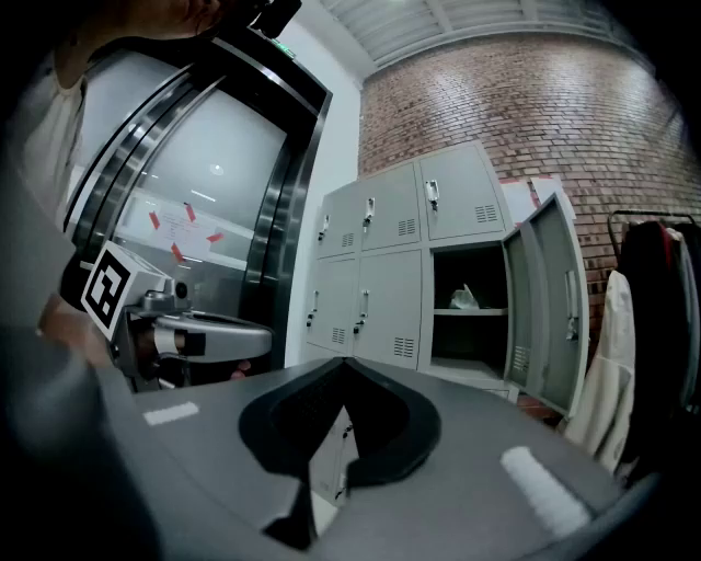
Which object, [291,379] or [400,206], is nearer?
[291,379]

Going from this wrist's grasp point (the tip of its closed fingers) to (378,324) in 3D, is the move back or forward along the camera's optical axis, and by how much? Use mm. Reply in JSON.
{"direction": "forward", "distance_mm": 498}

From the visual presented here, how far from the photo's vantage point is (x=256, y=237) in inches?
34.08

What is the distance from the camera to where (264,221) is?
90.4 centimetres

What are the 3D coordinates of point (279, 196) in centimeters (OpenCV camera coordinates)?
(-46.1, -53.7, 97.8)

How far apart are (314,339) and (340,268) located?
36.9 centimetres

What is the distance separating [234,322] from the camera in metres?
0.144

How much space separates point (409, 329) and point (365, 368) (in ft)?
1.625

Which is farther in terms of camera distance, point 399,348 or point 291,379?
point 399,348

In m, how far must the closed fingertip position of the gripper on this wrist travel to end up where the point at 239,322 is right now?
0.112

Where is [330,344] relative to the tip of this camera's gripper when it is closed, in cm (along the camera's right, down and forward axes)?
(-8.2, 25.0, 61.3)

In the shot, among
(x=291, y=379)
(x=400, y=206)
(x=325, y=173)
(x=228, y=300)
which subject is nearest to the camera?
(x=291, y=379)

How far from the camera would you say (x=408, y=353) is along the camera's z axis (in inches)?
20.31

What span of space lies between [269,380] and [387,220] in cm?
70.4

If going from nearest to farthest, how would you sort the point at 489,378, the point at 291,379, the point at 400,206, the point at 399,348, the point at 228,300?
the point at 291,379
the point at 489,378
the point at 399,348
the point at 400,206
the point at 228,300

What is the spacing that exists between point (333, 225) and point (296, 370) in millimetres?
857

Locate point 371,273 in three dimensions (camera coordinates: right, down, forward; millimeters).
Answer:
(90, -19, 669)

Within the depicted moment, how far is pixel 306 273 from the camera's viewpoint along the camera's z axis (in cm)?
89.1

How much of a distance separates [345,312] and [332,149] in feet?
4.238

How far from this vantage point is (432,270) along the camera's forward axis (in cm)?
53.2

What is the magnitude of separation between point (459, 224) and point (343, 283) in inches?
20.61

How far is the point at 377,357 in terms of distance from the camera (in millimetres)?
576

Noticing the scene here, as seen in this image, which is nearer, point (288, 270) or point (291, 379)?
point (291, 379)

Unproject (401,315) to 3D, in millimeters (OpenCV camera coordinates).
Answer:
(182, 130, 561)

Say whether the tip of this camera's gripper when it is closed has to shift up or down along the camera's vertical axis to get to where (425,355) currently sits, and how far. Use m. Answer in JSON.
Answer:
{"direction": "down", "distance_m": 0.199}

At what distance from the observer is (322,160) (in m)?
1.056

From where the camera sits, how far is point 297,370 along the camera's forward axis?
0.086m
